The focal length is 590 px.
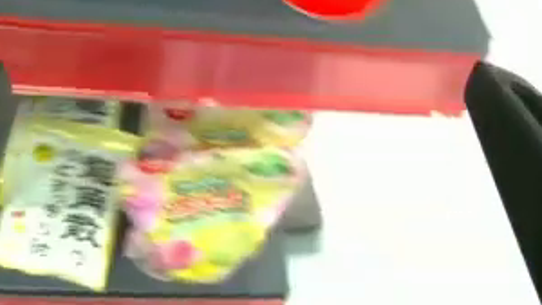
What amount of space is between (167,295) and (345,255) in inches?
26.72

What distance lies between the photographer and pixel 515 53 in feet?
5.99

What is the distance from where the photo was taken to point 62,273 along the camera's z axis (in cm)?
61.0

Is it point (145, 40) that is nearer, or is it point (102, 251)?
point (145, 40)

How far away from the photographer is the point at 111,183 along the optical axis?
2.224 feet

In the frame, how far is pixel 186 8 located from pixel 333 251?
40.52 inches

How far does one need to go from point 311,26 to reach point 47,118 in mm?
480

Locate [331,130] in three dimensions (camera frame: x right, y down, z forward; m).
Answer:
(0.134, -0.052, 1.417)

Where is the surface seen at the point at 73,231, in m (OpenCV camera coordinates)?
(-0.216, 0.087, 0.632)

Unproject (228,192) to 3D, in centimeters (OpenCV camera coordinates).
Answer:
(-4.2, 3.7, 56.4)

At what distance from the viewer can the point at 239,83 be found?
309 mm

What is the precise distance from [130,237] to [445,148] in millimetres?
1026

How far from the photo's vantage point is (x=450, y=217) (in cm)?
137.7

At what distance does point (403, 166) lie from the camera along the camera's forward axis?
1.42 meters

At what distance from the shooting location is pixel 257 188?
568 mm

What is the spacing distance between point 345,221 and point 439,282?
218mm

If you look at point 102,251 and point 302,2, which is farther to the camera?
point 102,251

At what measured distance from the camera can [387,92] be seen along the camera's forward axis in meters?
0.33

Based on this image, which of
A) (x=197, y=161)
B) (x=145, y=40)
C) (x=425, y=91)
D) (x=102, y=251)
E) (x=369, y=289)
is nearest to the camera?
(x=145, y=40)

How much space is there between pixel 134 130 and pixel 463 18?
0.47 meters

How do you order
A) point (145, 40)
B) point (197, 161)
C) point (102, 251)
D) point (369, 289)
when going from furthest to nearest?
point (369, 289), point (102, 251), point (197, 161), point (145, 40)

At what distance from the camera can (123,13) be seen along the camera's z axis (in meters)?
0.28

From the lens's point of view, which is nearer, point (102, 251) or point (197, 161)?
point (197, 161)
